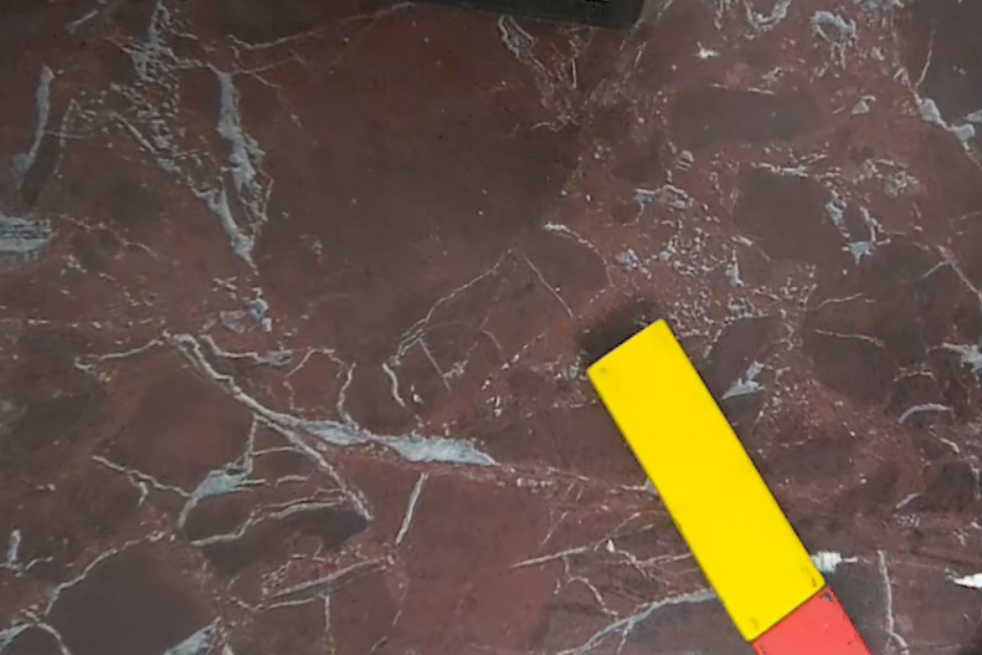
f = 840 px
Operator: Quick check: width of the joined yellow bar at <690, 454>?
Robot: The physical width of the joined yellow bar at <690, 454> comes out to 2.9 centimetres.
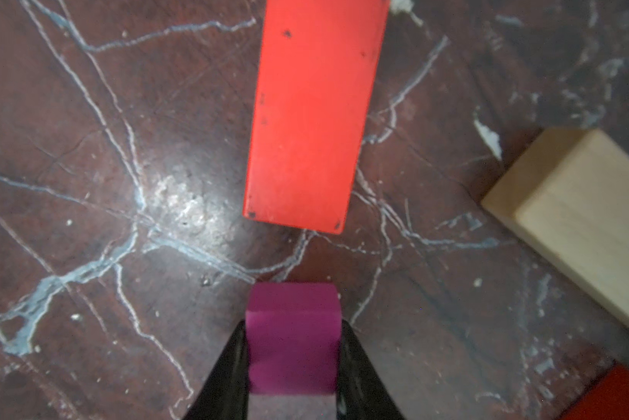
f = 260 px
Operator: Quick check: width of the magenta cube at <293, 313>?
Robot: The physical width of the magenta cube at <293, 313> comes out to 2.9 centimetres.
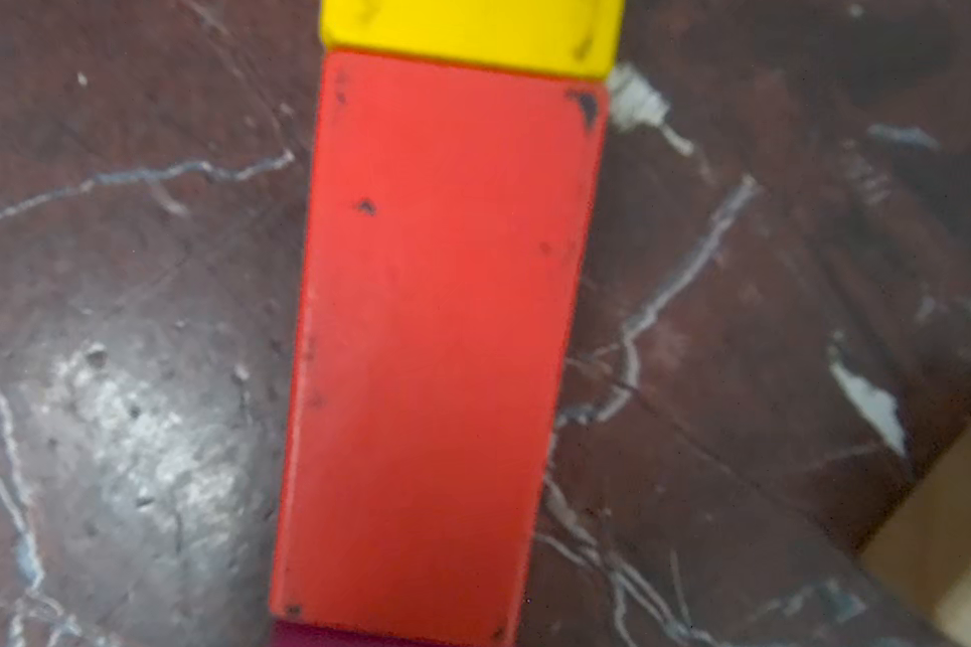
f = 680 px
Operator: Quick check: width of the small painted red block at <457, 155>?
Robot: The physical width of the small painted red block at <457, 155> comes out to 2.9 centimetres.
